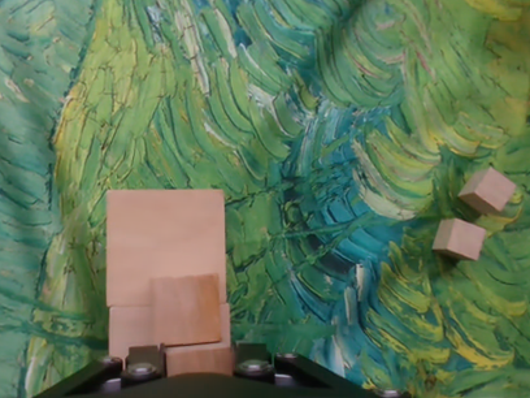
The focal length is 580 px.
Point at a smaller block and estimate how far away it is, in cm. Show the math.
Location: (459, 239)
Endpoints: (454, 256), (465, 221)
Apparent span = √((465 - 454)² + (256 - 221)²) = 37 px
Actual span ≈ 2.2 cm
Distance = focal length × actual span / apparent span = 580 × 2.2 / 37 = 34.5 cm
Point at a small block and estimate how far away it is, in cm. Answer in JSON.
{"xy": [130, 319], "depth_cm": 29.3}
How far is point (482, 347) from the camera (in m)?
0.364
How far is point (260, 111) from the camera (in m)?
0.370
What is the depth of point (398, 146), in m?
0.376
